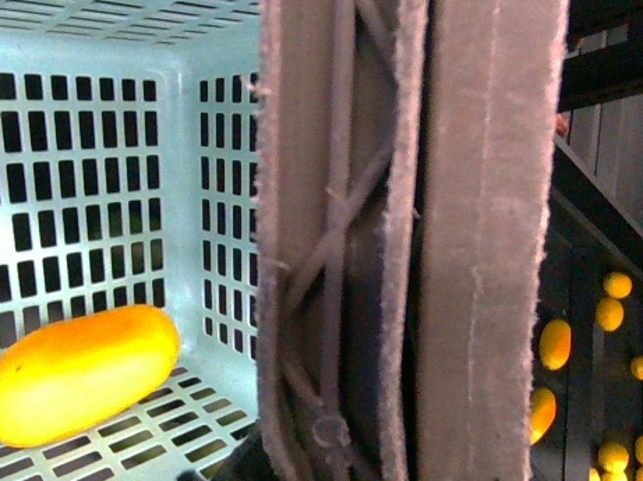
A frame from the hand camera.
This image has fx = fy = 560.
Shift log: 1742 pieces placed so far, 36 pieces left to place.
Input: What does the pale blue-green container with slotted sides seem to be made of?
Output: Molded plastic
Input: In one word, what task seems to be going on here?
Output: Sorting
Input: Compared with the long yellow mango near (76, 371), is the spot at pixel (294, 194) closer to the camera?
Output: yes
Input: How do the spot at pixel (137, 315) and the spot at pixel (313, 181) compare, which is closer to the camera? Reply in plain English.
Output: The closer one is the spot at pixel (313, 181).
Input: Need depth of the spot at pixel (82, 335) from the camera. Measure in cm. Reply in plain English.
Output: Depth: 29.3 centimetres.
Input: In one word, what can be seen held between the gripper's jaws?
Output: Nothing
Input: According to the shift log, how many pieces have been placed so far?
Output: So far, 1742 pieces have been placed.
